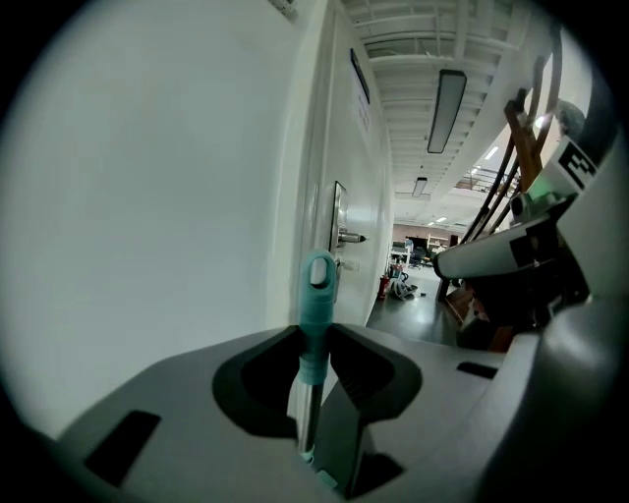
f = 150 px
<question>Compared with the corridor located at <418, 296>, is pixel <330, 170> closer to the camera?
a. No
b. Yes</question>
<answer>b</answer>
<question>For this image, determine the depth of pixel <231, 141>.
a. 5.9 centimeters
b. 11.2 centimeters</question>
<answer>b</answer>
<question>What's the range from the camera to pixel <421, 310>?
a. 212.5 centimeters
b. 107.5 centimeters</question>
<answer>a</answer>
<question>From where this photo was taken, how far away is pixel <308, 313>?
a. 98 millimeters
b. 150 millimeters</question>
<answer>a</answer>
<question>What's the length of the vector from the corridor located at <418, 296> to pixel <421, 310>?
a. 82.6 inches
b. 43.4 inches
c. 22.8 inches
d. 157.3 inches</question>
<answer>c</answer>
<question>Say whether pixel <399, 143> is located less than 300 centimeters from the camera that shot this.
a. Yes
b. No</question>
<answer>a</answer>
